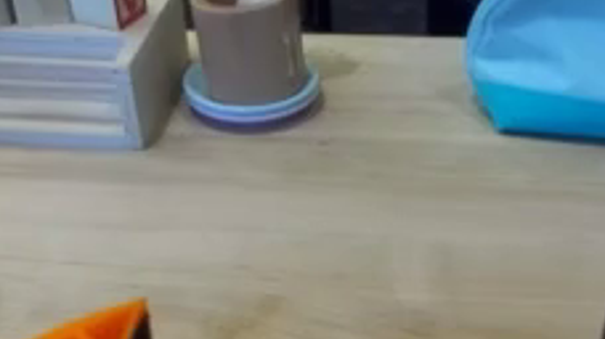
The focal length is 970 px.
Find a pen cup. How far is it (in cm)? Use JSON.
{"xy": [248, 33], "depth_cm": 52.3}
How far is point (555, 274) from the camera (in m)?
0.450
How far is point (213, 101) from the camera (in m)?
0.546
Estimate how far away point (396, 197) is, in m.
0.499
